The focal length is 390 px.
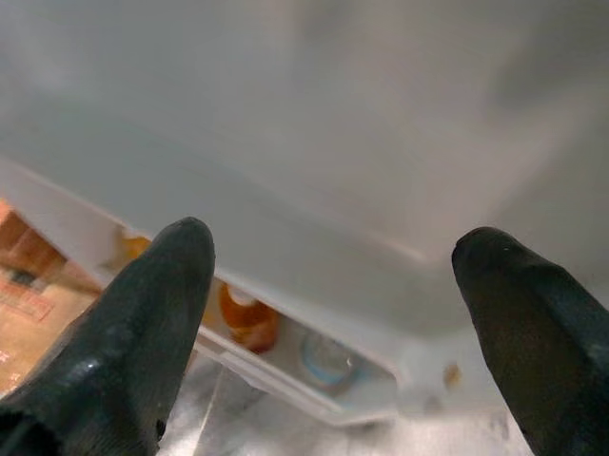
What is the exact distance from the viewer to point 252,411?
71.4cm

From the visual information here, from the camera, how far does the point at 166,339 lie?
0.225ft

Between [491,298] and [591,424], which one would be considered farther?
[491,298]

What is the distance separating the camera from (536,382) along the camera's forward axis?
69mm

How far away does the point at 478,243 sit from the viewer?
0.090 m

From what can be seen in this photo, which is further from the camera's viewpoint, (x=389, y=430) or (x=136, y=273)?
(x=389, y=430)

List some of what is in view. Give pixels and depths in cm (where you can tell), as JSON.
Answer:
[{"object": "water bottle", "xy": [328, 358]}, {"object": "orange bottle", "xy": [249, 324], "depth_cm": 38.1}]

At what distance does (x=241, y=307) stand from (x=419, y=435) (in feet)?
1.720

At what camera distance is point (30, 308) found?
2.543 ft

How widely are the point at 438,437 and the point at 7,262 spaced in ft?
2.893

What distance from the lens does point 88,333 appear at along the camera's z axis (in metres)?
0.057

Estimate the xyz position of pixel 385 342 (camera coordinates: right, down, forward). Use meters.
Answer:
(0.044, 0.062, 0.199)

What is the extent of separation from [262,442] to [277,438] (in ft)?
0.092

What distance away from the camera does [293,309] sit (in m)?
0.209

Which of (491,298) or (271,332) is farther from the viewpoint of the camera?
(271,332)

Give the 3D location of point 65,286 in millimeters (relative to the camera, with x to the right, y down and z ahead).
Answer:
(-500, 131, 801)

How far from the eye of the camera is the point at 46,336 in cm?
75.1

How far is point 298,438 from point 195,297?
71.9 cm
